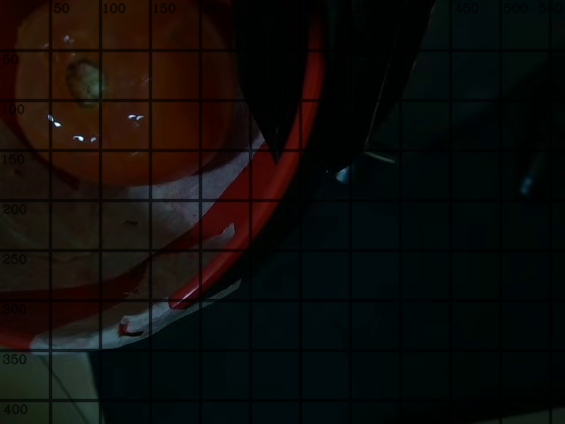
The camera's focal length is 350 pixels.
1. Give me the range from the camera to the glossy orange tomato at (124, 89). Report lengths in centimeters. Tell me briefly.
It's about 9.0 cm away.
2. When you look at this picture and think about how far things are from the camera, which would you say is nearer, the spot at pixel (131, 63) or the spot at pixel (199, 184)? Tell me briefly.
The nearer one is the spot at pixel (131, 63).
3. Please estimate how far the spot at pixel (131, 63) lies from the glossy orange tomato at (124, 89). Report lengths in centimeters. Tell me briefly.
The distance is about 0.7 cm.
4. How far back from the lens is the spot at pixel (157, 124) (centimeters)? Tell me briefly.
9.2 cm.
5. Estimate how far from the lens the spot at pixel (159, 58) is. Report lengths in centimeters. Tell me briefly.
Maybe 8.8 cm.
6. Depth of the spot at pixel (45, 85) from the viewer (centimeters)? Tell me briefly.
About 9.5 cm from the camera.
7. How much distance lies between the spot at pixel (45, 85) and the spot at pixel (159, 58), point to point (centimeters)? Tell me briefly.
Around 3.5 cm, point to point.
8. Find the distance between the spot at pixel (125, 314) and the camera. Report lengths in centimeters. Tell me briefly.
It's roughly 8.4 cm from the lens.
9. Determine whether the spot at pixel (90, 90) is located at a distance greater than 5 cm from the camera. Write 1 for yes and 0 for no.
1
